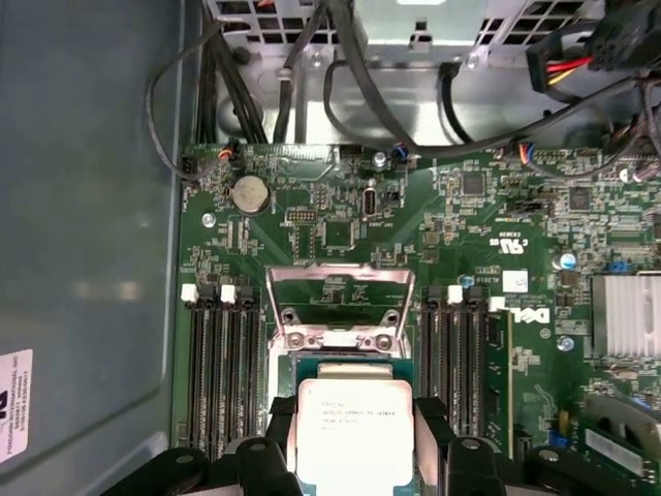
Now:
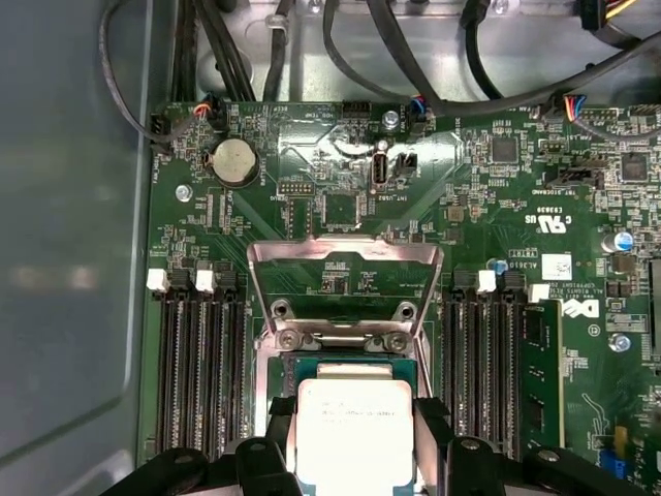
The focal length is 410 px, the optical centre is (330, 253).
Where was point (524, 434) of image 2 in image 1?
[486, 418]
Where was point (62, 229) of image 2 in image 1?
[121, 256]
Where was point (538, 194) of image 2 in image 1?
[500, 221]
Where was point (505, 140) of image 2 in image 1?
[473, 176]
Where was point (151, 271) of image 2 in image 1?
[184, 285]
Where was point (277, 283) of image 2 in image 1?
[285, 295]
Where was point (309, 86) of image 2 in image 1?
[312, 128]
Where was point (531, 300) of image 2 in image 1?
[490, 309]
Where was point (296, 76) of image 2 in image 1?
[301, 119]
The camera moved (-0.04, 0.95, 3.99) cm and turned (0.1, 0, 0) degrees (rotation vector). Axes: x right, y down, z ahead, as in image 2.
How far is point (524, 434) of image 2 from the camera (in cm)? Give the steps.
Match in image 1: (486, 418)
Lens distortion: small
Without the rotation = (486, 418) rotated by (-0.1, 0, 0) degrees = (486, 419)
Disparity in x = 486 − 524 = -38 px
Pixels from centre = 486 − 330 = 156 px
Depth = (focal length × move right − pixels from centre × move ahead) ÷ disparity = (410 × (-0.04) − 156 × 3.99) ÷ (-38) = (-16.4 − 622.44) ÷ (-38) = -638.84 ÷ (-38) = 16.8 cm
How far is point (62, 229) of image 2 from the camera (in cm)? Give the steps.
Match in image 1: (121, 256)
Lens distortion: small
Without the rotation = (121, 256) rotated by (-0.1, 0, 0) degrees = (121, 257)
Disparity in x = 121 − 62 = 59 px
Pixels from centre = 121 − 330 = -209 px
Depth = (focal length × move right − pixels from centre × move ahead) ÷ disparity = (410 × (-0.04) − (-209) × 3.99) ÷ 59 = (-16.4 − (-833.91)) ÷ 59 = 817.51 ÷ 59 = 13.9 cm
